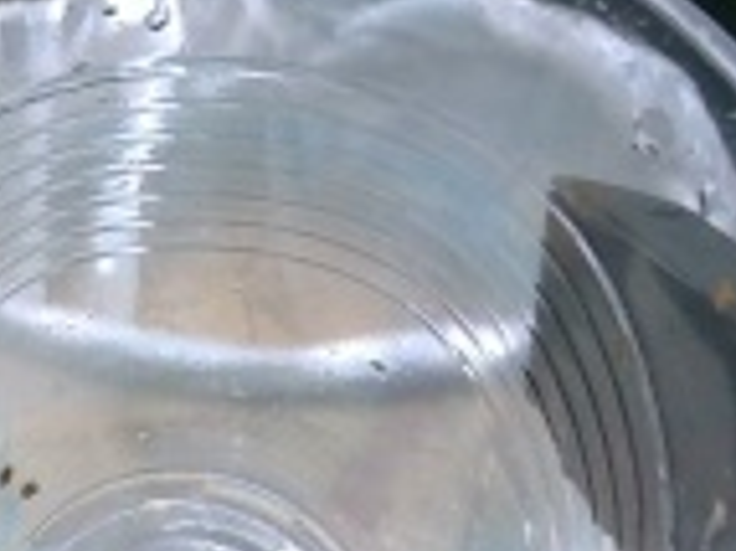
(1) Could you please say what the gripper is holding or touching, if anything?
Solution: The gripper can't be clearly made out in this close, blurry view, so I can't tell whether it is holding or touching anything.
(2) What is the true 3D distance from the cup at x=285, y=332 to the surface at x=398, y=517? Tell me briefly.
Solution: Approximately 2.9 centimeters.
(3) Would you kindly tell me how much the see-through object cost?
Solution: I can't tell its price from the photo.
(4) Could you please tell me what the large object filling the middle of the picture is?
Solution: A clear, ridged plastic container
